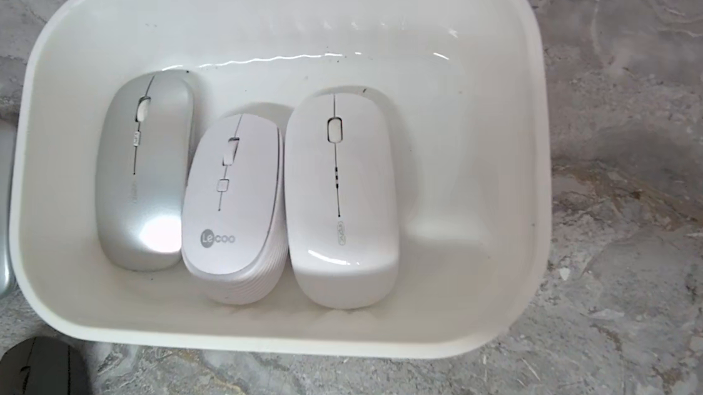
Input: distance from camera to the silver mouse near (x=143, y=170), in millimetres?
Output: Roughly 244 mm from the viewpoint.
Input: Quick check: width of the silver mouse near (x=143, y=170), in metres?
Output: 0.056 m or so.
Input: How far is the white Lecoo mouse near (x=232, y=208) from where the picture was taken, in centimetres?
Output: Estimated at 22.1 cm.
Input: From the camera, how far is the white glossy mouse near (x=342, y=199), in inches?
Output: 8.4 in.
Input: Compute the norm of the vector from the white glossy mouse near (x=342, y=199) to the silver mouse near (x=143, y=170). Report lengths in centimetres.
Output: My estimate is 11.9 cm.
